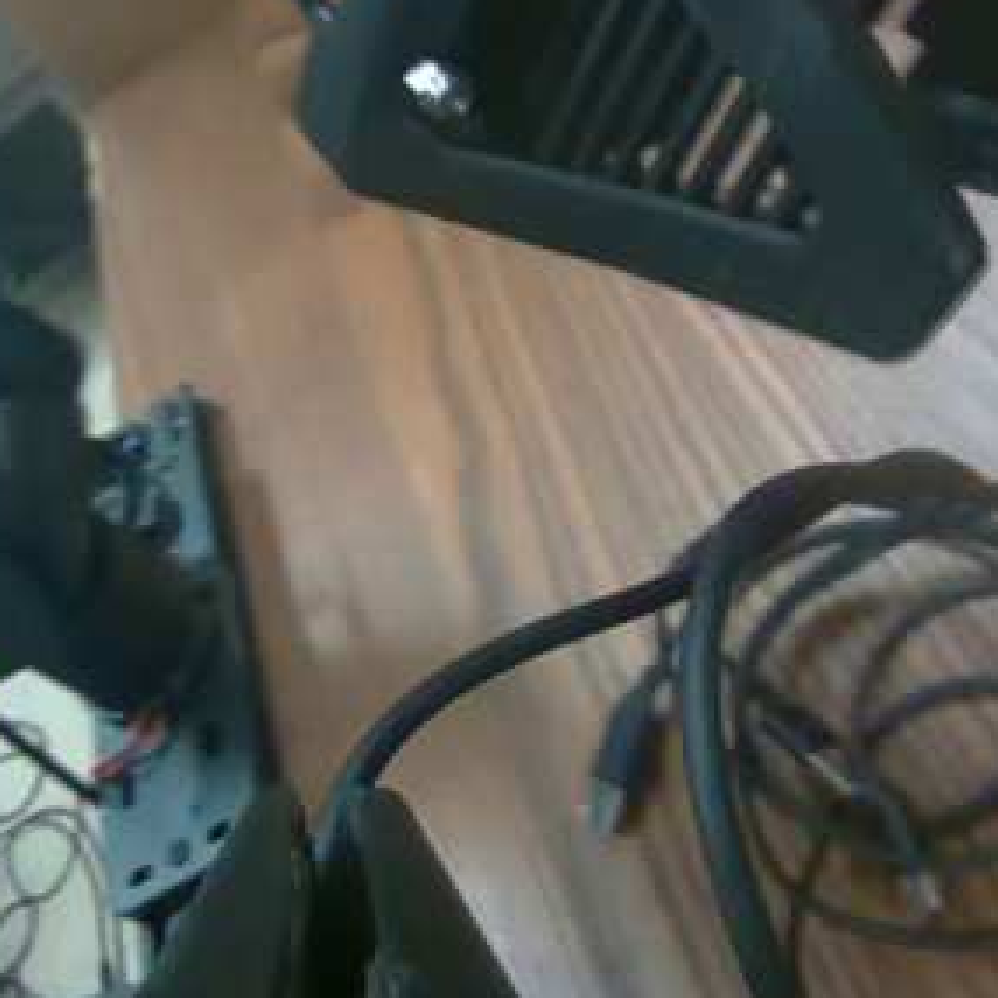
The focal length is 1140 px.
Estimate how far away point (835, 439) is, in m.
0.35
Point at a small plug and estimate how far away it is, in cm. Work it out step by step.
Pixel: (639, 723)
Edge pixels: (603, 832), (651, 667)
Apparent size = √((651 − 603)² + (832 − 667)²) = 172 px
Physical size ≈ 5.1 cm
Depth = focal length × physical size ÷ apparent size = 1140 × 5.1 ÷ 172 = 33.8 cm
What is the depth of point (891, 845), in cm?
28.4
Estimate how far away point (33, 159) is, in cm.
242.9
